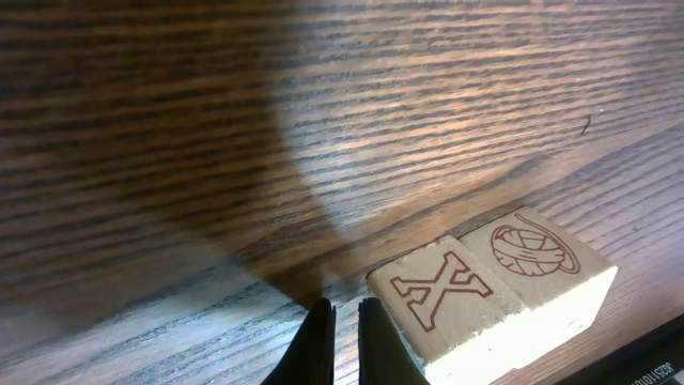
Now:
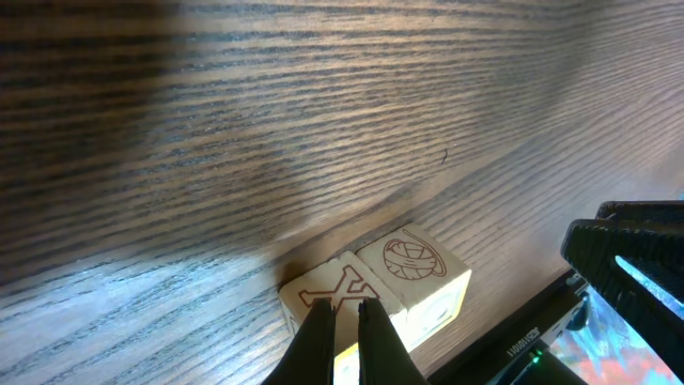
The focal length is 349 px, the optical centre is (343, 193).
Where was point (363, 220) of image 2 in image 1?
[480, 197]
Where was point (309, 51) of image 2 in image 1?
out of view
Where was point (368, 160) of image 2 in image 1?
[495, 120]
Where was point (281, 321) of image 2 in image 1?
hidden
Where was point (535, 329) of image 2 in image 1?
[669, 365]
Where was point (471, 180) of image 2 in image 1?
[613, 161]
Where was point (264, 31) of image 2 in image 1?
out of view
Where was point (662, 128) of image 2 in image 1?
out of view
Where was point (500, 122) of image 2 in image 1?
[663, 85]
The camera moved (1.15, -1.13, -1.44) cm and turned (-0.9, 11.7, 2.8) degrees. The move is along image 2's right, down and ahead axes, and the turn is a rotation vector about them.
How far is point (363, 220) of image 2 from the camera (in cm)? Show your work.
Same point in image 1: (480, 197)
Lens distortion: small
With the camera's turn undone = (480, 197) rotated by (0.9, -11.7, -2.8) degrees = (403, 187)
Disparity in x = 403 - 363 = 40 px
Pixels from centre = 403 - 343 = 60 px
Depth = (focal length · move right - pixels from centre · move ahead) / disparity = (349 · 1.15 - 60 · (-1.44)) / 40 = (401.35 - (-86.4)) / 40 = 487.75 / 40 = 12.2 cm
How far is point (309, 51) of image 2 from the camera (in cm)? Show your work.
Same point in image 1: out of view, so can't triangulate
Estimated depth ≈ 7.9 cm
